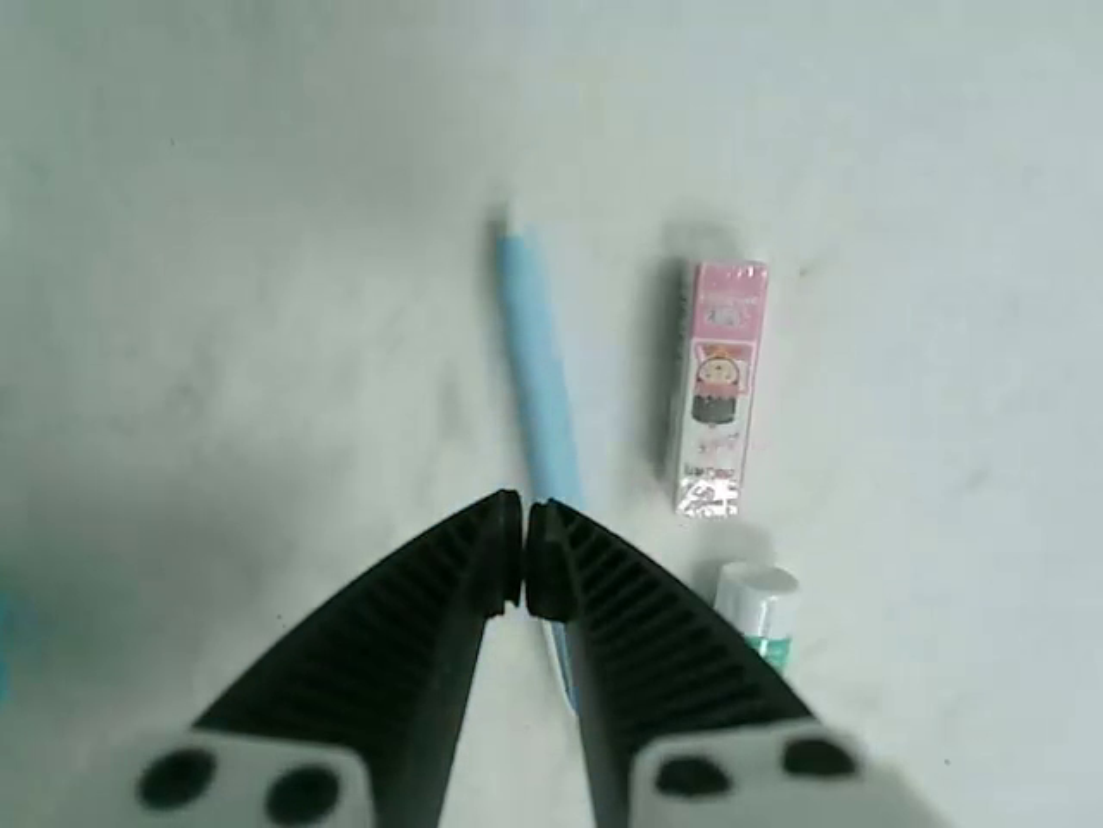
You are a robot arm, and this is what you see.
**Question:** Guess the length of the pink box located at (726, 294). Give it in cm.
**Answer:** 6.9 centimetres

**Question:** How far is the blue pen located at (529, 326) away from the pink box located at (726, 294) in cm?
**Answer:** 5.3 centimetres

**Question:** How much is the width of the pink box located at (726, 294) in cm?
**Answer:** 2.0 centimetres

